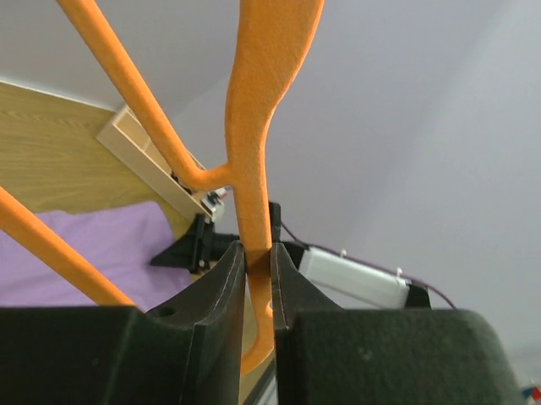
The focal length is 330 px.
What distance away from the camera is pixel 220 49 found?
78.7 cm

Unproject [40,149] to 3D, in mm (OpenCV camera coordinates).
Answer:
(-387, -95, 546)

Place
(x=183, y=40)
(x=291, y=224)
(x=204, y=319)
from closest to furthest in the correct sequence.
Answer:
(x=204, y=319) → (x=183, y=40) → (x=291, y=224)

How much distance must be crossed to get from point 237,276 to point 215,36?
0.76 metres

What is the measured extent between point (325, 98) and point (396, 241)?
0.39 m

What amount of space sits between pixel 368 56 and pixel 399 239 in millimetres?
439

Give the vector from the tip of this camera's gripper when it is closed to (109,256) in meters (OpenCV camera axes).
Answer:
(-0.262, 0.063, 0.391)

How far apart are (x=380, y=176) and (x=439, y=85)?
0.773 ft

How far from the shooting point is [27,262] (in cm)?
42.0

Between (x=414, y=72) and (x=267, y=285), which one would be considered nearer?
(x=267, y=285)

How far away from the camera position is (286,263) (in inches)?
4.45

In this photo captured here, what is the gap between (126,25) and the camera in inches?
23.17

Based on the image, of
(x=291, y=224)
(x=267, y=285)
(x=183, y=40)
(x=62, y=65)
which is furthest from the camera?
(x=291, y=224)

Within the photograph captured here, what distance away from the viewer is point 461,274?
768 mm

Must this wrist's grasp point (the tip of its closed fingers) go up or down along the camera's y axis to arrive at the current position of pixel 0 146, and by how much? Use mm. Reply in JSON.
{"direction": "up", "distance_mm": 109}

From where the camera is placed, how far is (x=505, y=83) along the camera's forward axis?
2.244 feet

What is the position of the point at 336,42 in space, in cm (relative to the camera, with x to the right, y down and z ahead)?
(15.2, -39.6, 79.2)

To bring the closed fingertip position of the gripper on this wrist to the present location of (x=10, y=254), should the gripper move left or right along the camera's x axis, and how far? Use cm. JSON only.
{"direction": "left", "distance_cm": 32.0}

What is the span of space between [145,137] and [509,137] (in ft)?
2.59

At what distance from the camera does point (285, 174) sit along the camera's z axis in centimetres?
87.5

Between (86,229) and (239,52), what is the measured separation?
0.54m

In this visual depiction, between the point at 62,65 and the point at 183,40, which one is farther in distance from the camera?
the point at 183,40

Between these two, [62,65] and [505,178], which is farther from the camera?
[505,178]

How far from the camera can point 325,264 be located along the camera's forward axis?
0.56 meters

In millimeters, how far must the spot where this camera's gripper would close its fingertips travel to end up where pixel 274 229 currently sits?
477

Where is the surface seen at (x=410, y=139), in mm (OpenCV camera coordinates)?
(319, -155, 763)

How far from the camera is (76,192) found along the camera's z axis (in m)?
0.56
